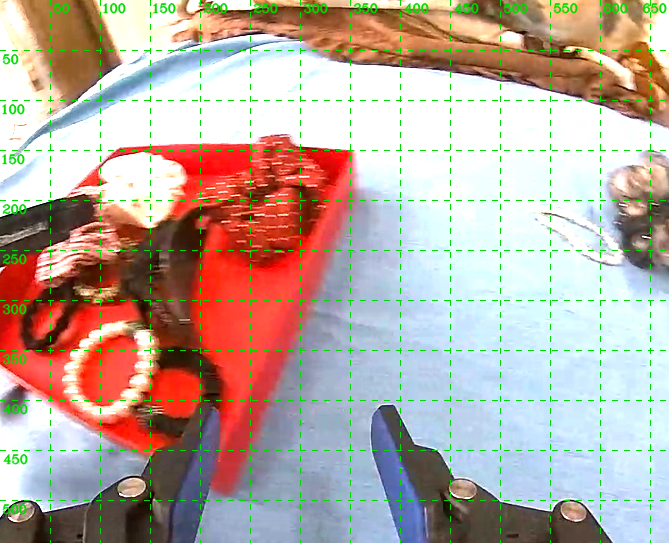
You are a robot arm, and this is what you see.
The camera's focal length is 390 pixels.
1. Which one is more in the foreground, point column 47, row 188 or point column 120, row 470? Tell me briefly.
Point column 120, row 470, by the look of it.
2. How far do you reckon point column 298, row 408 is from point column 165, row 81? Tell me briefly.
approx 592 millimeters
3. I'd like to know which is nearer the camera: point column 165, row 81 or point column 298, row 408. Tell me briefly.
Should be point column 298, row 408.
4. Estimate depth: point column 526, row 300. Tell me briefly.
217 millimeters from the camera.
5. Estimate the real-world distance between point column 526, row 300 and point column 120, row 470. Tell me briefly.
Best guess: 249 millimeters.
